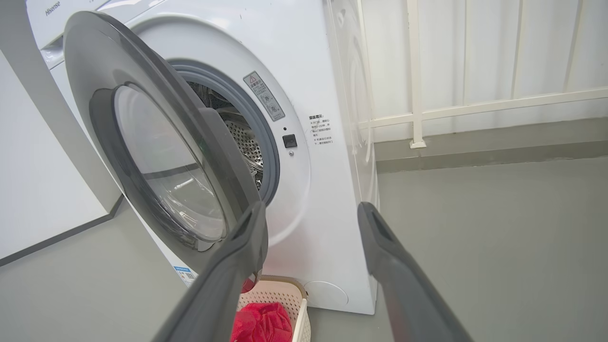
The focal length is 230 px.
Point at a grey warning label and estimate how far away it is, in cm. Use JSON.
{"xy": [254, 81], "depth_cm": 34.5}
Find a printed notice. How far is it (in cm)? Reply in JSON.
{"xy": [319, 122], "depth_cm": 33.1}
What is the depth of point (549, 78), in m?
0.809
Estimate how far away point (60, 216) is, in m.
1.184
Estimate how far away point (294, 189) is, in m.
0.417
